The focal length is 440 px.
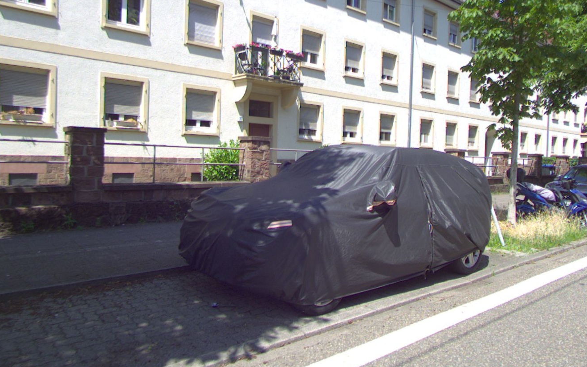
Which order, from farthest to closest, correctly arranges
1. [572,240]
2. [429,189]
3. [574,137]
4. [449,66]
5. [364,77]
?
[574,137], [449,66], [364,77], [572,240], [429,189]

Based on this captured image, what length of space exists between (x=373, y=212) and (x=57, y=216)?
522cm

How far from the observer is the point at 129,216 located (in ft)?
25.8

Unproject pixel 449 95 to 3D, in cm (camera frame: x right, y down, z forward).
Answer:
(921, -501, 2620)

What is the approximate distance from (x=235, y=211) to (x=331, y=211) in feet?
3.10

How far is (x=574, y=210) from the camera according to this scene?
33.1ft

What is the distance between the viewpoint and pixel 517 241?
26.7ft

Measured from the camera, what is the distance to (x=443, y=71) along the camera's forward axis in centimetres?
2565

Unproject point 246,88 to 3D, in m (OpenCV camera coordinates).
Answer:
(-1.69, -3.31, 15.79)

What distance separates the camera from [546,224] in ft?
29.4

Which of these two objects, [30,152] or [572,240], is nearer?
[572,240]

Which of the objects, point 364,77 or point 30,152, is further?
point 364,77

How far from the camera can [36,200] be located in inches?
272

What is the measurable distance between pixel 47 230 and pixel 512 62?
900cm

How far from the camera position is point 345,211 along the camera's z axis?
14.7ft

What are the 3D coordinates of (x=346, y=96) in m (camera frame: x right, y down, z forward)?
(2.45, -3.86, 20.29)

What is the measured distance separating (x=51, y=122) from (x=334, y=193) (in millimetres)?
10790

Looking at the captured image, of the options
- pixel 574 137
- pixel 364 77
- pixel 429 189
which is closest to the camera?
pixel 429 189

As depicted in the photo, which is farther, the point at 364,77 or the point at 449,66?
the point at 449,66

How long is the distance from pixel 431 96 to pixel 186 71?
50.3 ft

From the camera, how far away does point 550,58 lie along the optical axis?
936 centimetres

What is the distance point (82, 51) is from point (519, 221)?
12.3 m

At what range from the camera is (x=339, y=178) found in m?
4.94
